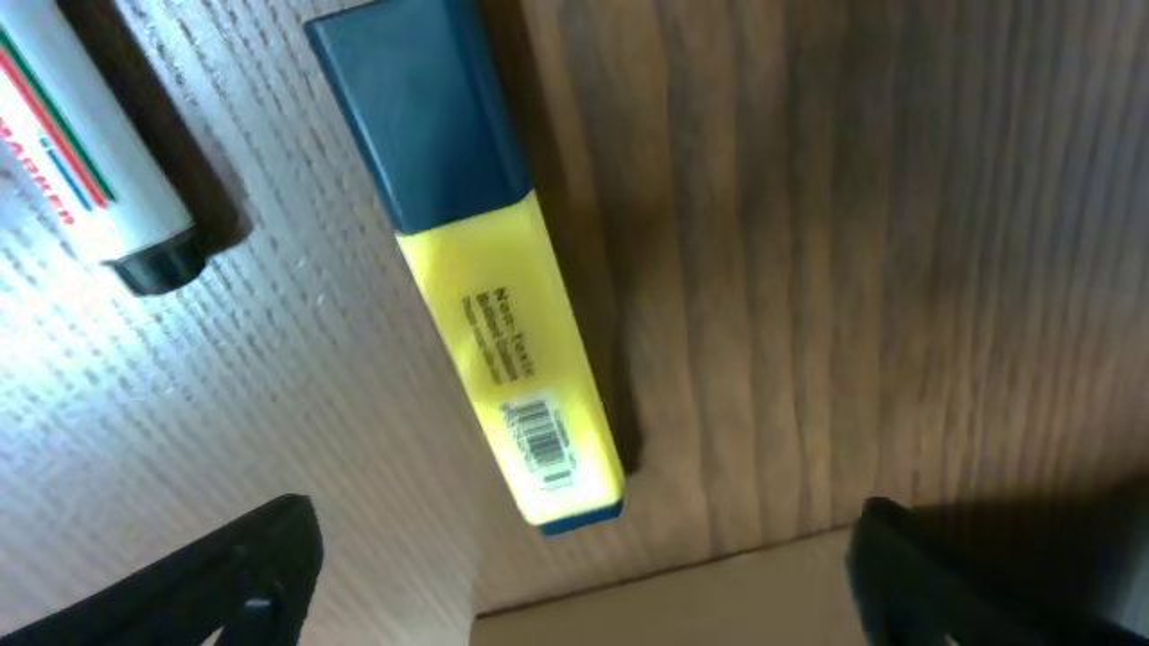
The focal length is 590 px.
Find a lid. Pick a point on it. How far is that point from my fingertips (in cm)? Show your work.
Where the fingertips would meet: at (572, 530), depth: about 9.5 cm
Lid: at (401, 47), depth: about 8.2 cm
Forward = object depth - fingertip depth = 8.2 - 9.5 = -1.3 cm
Right of the fingertips: about -2.4 cm
Down from the fingertips: about -7.3 cm
Straight-line distance = sqrt(forward^2 + right^2 + down^2) = sqrt((-1.3)^2 + (-2.4)^2 + (-7.3)^2) = 7.8 cm
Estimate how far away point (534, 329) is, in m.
0.107
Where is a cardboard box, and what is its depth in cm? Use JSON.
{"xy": [760, 598], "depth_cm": 16.0}
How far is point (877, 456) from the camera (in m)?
0.160
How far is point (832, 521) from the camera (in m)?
0.171
